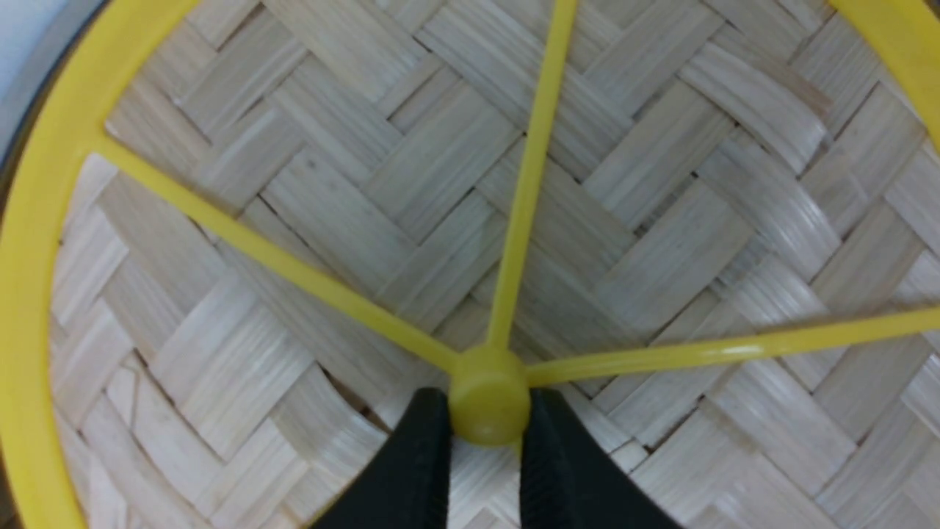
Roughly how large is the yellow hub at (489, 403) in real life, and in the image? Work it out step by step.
Actual span ≈ 1.7 cm
Opposite edges: (489, 346), (489, 445)
Span in pixels = 445 - 346 = 99 px
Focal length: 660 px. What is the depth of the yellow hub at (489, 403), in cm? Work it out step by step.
Depth = focal length × actual span / span in pixels = 660 × 1.7 / 99 = 11.3 cm
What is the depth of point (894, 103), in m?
0.113
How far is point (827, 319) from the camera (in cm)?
11.5
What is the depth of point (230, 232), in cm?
12.0
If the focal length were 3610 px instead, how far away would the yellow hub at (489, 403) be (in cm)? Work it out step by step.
Depth = focal length × actual span / span in pixels = 3610 × 1.7 / 99 = 62.0 cm
